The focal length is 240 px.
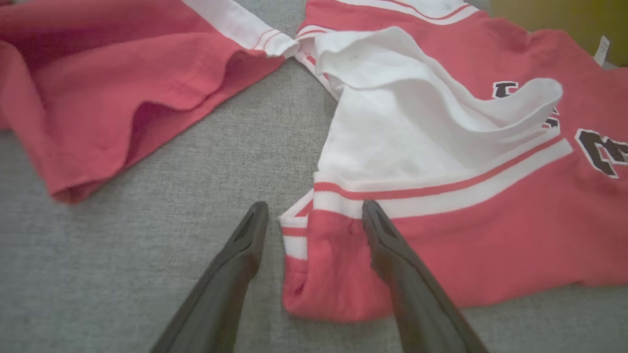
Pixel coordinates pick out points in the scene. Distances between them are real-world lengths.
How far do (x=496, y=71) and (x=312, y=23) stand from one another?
0.147 meters

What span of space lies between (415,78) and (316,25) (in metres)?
0.093

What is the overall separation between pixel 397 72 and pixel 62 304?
16.6cm

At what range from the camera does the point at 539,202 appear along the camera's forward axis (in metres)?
0.122

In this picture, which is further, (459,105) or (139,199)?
(459,105)

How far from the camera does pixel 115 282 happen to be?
0.084 metres

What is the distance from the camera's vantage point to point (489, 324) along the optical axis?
104mm

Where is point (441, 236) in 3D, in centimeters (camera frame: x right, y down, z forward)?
(5.8, 2.3, 10.9)

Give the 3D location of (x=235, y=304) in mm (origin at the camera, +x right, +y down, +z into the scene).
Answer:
(-22, 33, 67)

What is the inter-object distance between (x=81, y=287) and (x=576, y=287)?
0.748 feet

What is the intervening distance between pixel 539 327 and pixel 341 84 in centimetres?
15.3

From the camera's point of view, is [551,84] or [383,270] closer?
[383,270]

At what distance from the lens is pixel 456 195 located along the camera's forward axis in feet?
0.376

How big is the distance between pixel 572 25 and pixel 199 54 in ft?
2.160

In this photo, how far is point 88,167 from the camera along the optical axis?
8.8 cm

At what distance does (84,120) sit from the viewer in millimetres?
100

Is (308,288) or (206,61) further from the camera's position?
(206,61)

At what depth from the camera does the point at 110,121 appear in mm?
100

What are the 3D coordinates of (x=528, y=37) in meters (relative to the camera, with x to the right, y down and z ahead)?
(0.205, -0.143, 0.216)

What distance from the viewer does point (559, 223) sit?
119 millimetres

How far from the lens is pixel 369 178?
11.0cm
